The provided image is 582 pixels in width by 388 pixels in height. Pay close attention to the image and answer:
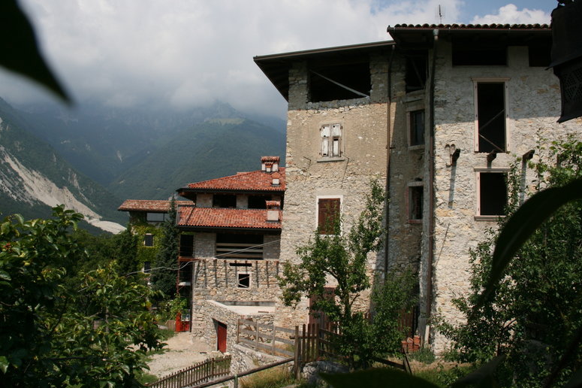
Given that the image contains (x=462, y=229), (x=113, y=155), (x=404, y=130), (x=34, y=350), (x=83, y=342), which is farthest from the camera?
(x=404, y=130)

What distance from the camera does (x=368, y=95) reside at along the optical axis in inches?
668

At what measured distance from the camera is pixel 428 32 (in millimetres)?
12483

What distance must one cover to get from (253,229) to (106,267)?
16.5 meters

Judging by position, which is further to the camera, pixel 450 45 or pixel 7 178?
pixel 450 45

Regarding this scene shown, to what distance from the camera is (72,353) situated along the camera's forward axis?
5559 millimetres

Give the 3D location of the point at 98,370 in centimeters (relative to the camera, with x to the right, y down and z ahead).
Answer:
(-197, 180, 496)

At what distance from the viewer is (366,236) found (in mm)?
12002

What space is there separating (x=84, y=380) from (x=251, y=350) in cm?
1234

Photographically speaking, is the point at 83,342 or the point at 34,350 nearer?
the point at 34,350

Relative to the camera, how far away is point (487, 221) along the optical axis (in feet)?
40.0

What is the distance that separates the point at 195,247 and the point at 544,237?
64.4 feet

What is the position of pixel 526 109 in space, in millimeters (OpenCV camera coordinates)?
(5987, -2152, 12417)

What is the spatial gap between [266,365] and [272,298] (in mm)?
10091

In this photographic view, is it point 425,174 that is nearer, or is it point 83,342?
point 83,342

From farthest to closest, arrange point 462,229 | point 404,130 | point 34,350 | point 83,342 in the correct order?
point 404,130 > point 462,229 > point 83,342 > point 34,350

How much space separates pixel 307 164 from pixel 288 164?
68 centimetres

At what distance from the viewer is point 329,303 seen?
11362 millimetres

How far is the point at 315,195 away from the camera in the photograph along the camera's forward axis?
16426 mm

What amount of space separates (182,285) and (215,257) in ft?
18.2

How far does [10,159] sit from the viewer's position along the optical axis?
49.1 inches

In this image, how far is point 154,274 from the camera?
30.4 m

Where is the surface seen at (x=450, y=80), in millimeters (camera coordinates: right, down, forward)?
(4170, -2960, 12759)
